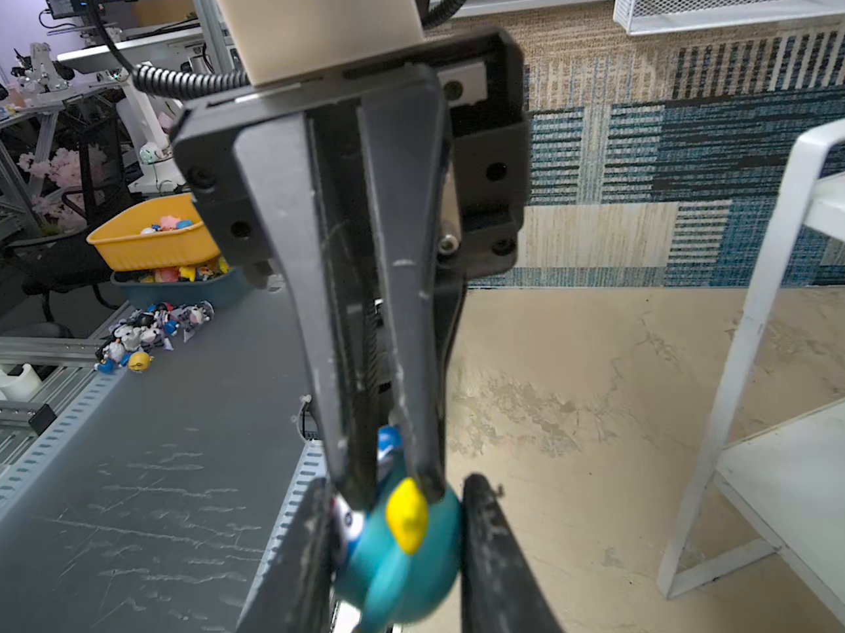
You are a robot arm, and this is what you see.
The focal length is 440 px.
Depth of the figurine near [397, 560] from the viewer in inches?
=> 3.1 in.
